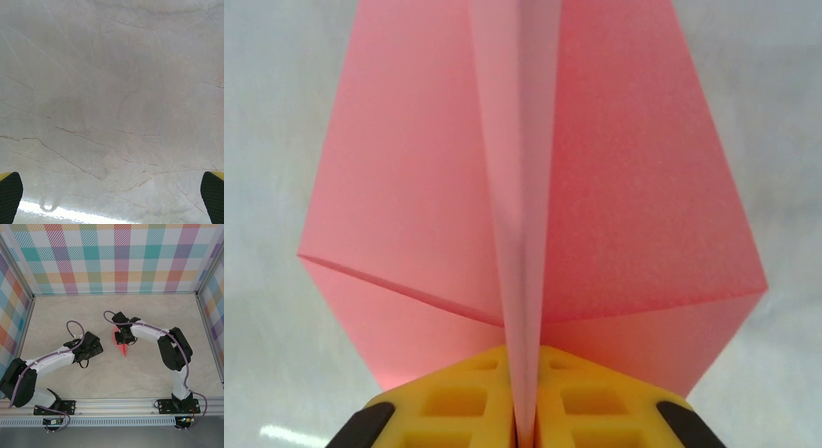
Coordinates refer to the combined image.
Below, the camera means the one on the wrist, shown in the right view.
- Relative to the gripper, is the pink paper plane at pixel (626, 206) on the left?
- no
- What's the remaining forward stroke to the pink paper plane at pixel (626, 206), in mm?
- 14 mm
